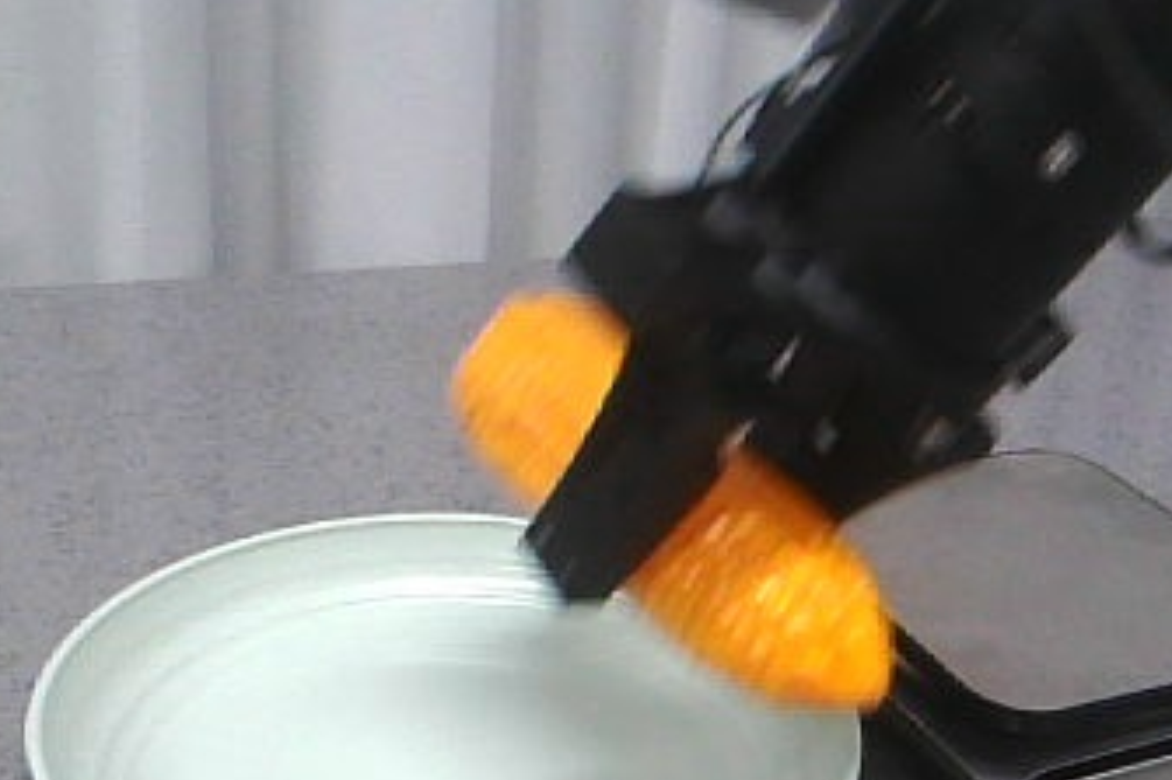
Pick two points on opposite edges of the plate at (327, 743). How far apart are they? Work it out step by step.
Actual size ~ 19.1 cm
Edge pixels: (29, 755), (858, 755)
Size in pixels = 858 - 29 = 829 px
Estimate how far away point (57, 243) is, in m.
0.700
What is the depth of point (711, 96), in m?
0.834
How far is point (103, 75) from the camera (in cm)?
66.5
